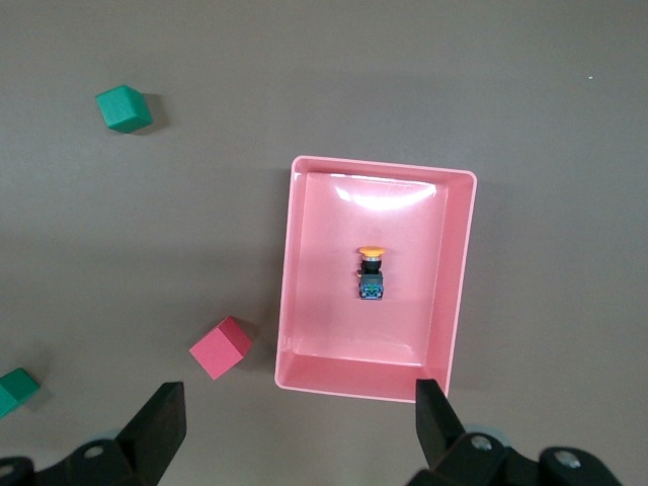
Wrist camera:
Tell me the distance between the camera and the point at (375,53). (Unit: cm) I'd say 58.2 centimetres.
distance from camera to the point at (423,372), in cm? Roughly 62.0 centimetres.
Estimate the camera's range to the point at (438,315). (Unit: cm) Around 59.2 centimetres.
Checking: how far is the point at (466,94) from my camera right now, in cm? It's 58.2 centimetres away.
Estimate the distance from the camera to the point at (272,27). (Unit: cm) Looks like 58.5 centimetres.
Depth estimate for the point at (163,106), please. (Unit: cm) Somewhere near 60.7 centimetres.
